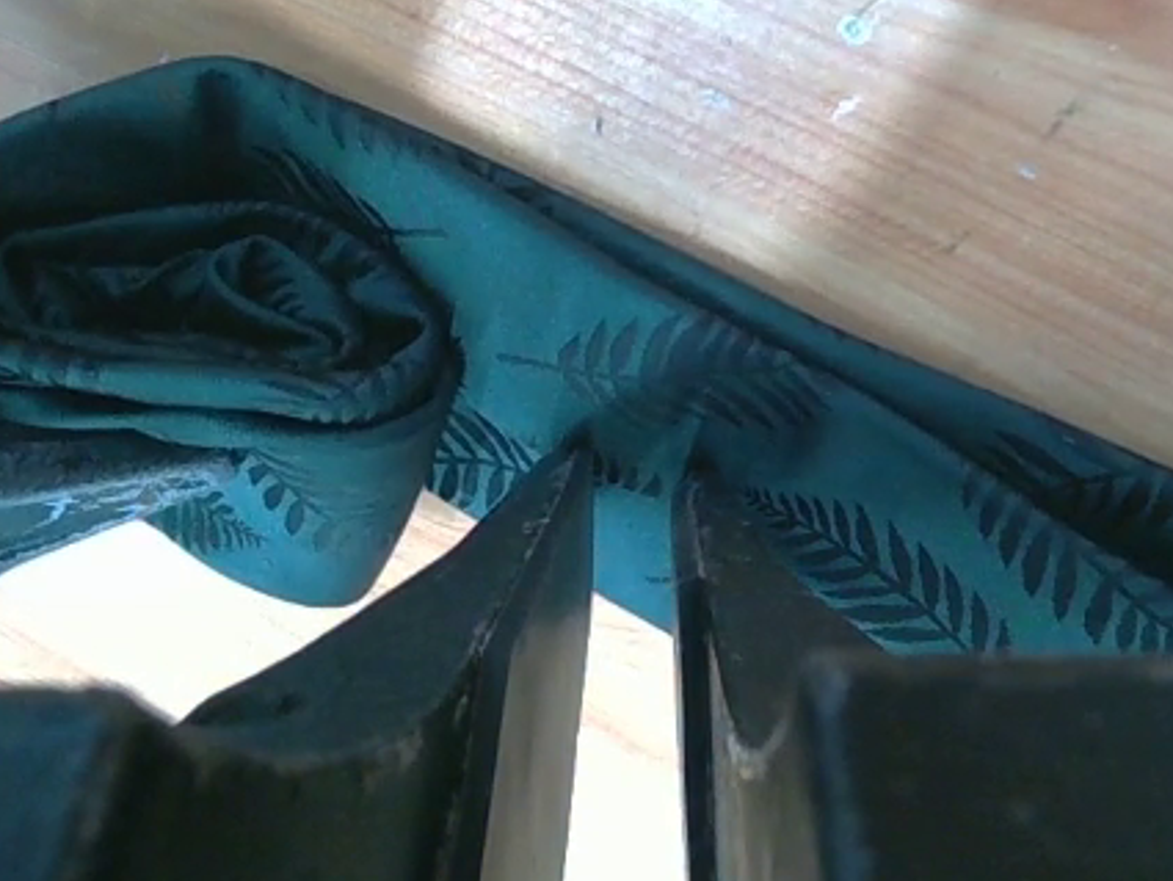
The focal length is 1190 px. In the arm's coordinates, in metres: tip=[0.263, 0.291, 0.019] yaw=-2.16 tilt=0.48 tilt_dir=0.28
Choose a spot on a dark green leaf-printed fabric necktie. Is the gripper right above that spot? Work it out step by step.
Dark green leaf-printed fabric necktie: at (202, 263)
Spot straight below the gripper: (627, 481)
Error right in the picture ≈ -0.049 m
Error up in the picture ≈ 0.029 m
Picture right, in the arm's axes = (cos(yaw), sin(yaw)) = (cos(-2.16), sin(-2.16)) = (-0.556, -0.831)
Picture up, in the arm's axes = (-sin(yaw), cos(yaw)) = (0.831, -0.556)
Move = error right × picture right + error up × picture up = -0.049 × (-0.556, -0.831) + 0.029 × (0.831, -0.556) = (0.051, 0.025) m
Goal = tip + move = (0.263, 0.291) + (0.051, 0.025) = (0.314, 0.316) m
Distance to move = √(0.051² + 0.025²) = 0.057 m
Lined up (within 0.02 m)? 0.057 ≥ 0.02, so no
